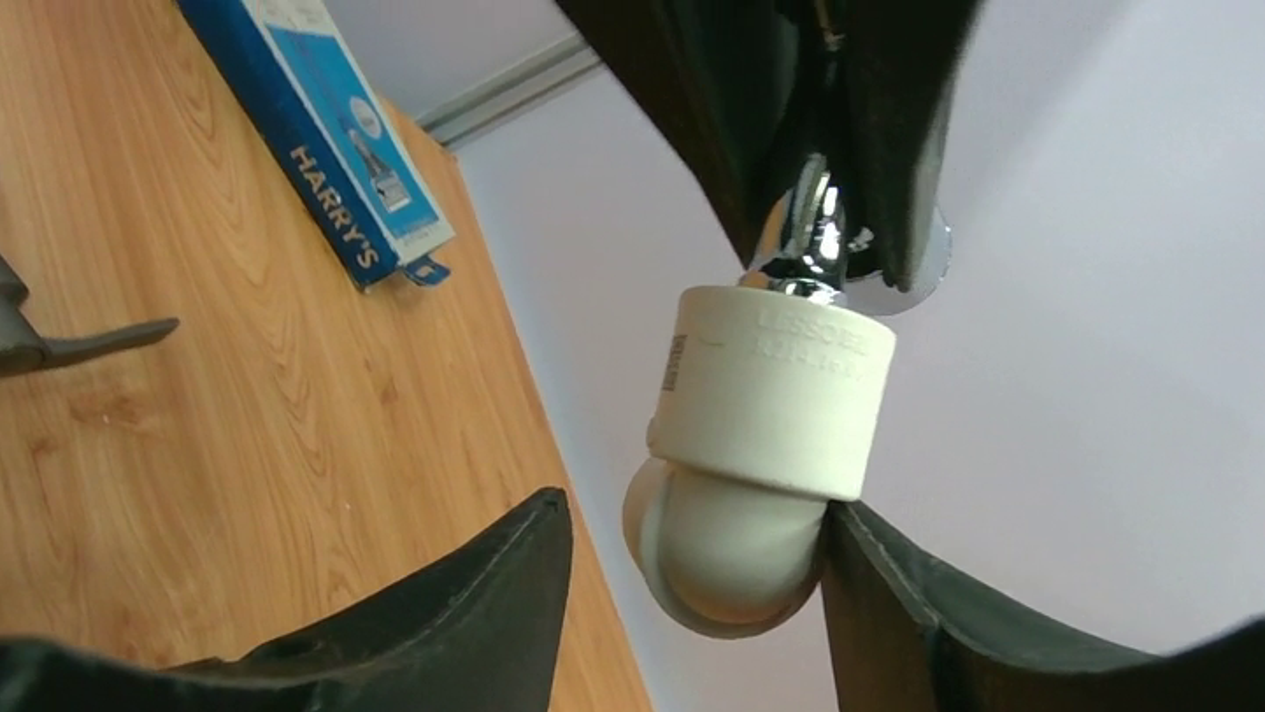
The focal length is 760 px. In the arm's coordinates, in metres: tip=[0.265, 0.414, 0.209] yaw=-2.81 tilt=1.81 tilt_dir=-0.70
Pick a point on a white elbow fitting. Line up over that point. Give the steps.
White elbow fitting: pixel (765, 421)
Spot straight below the gripper: left of the image
Gap right in the image ≈ -0.016 m (measured parallel to the ground, though from here the point appears right of the landing spot)
Gap up in the image ≈ -0.026 m
Image right, in the arm's axes = (cos(yaw), sin(yaw)) = (cos(-2.81), sin(-2.81)) = (-0.946, -0.326)
Image up, in the arm's axes = (-sin(yaw), cos(yaw)) = (0.326, -0.946)
Move = gap right * image right + gap up * image up = -0.016 * (-0.946, -0.326) + (-0.026) * (0.326, -0.946) = (0.007, 0.030) m
Target = tip + move = (0.265, 0.414) + (0.007, 0.030) = (0.272, 0.444) m
Length of the move = sqrt(0.007^2 + 0.030^2) = 0.031 m
Already lined up (within 0.02 m)? 0.031 >= 0.02, so no
